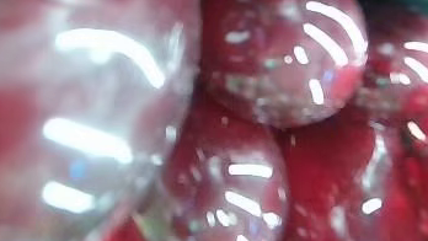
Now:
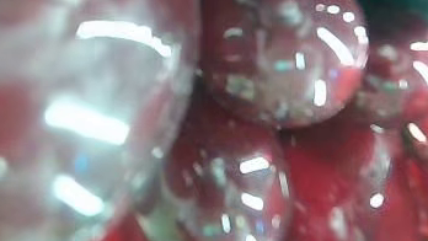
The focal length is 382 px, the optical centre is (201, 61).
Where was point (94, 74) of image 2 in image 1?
moved
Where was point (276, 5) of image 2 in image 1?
moved
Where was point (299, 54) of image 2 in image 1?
moved
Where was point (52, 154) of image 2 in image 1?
moved
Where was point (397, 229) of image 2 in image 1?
moved
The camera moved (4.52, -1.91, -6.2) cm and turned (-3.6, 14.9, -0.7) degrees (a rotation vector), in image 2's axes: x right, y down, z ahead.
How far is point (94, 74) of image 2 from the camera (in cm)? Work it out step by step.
Same point in image 1: it moved, so can't triangulate
Depth ≈ 4.4 cm
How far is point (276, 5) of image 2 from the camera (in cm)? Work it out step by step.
Same point in image 1: it moved, so can't triangulate
Depth ≈ 5.1 cm
